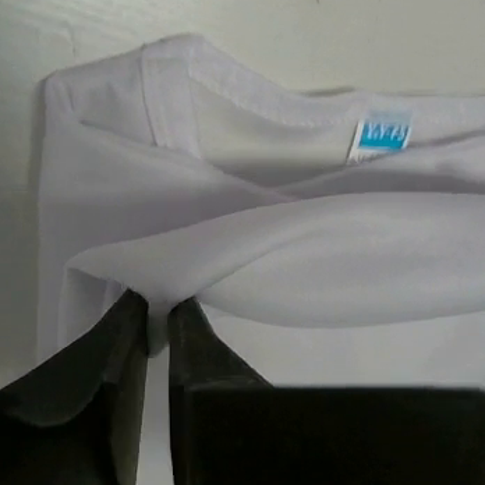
Quick one: is the small label under 0.03 metres wide?
1) No
2) Yes
2)
What distance is the small label from the camera at?
1) 0.318 metres
2) 0.488 metres
3) 0.207 metres
4) 0.135 metres
3)
